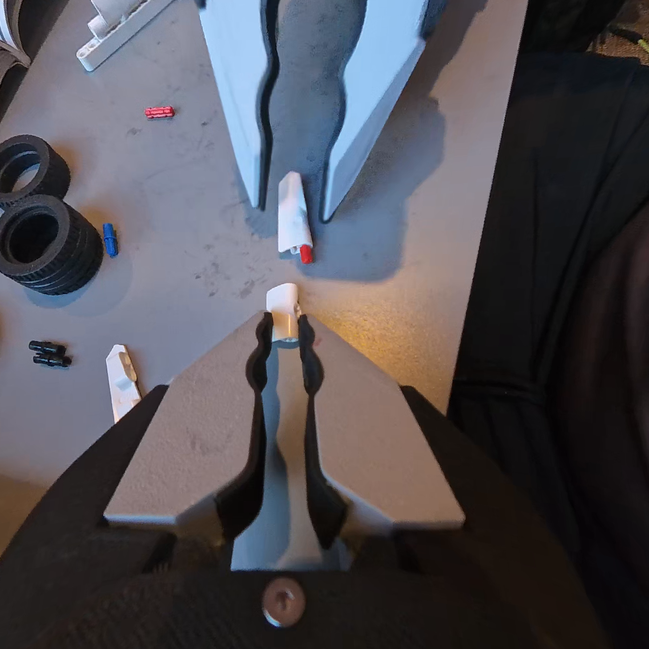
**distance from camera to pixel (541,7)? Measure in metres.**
0.713

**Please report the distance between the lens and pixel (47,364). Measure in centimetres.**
15.2

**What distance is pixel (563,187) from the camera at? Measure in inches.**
10.5

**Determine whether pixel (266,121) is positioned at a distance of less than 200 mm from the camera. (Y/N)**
Y

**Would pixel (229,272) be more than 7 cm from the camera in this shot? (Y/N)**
Y

